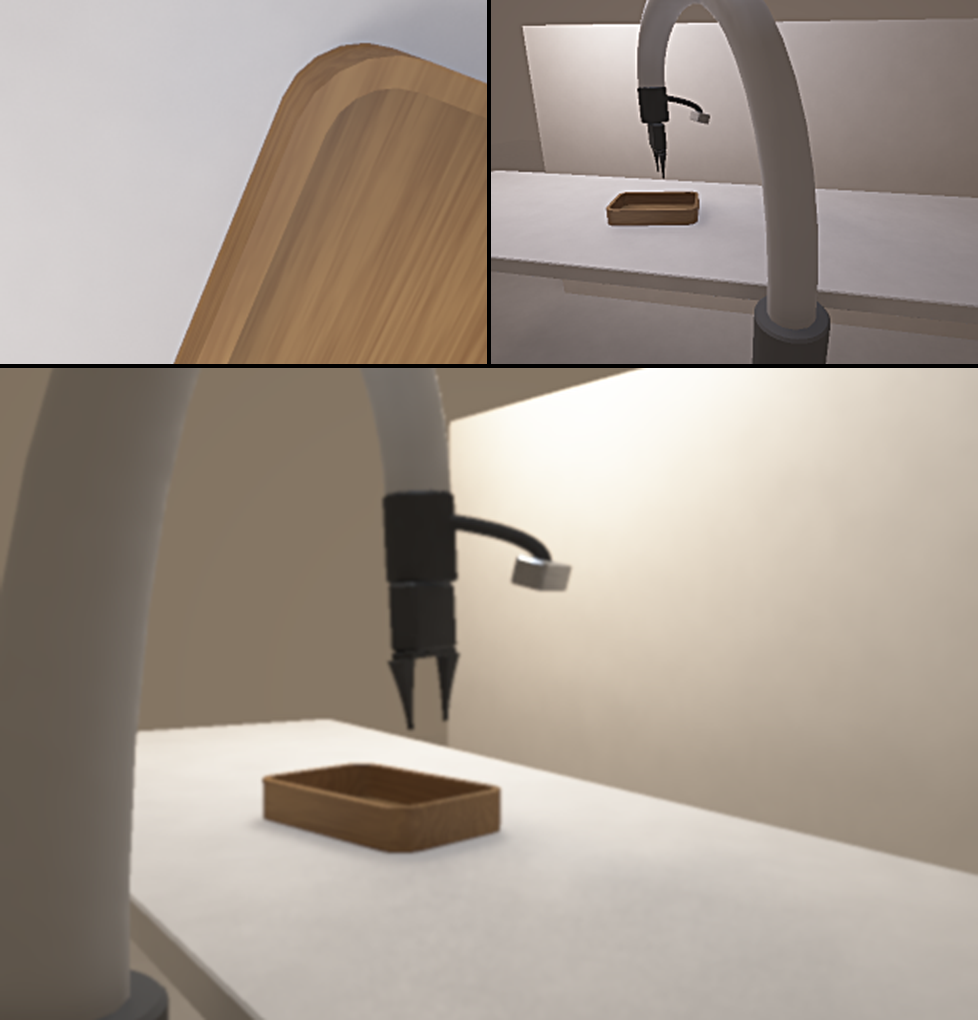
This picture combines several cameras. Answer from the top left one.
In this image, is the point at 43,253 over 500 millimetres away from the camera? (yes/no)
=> no
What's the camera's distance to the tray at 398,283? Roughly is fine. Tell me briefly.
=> In camera coordinates, the tray at 398,283 has a depth of 211 millimetres.
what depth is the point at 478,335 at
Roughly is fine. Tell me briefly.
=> The point at 478,335 appears at a camera distance of 217 millimetres.
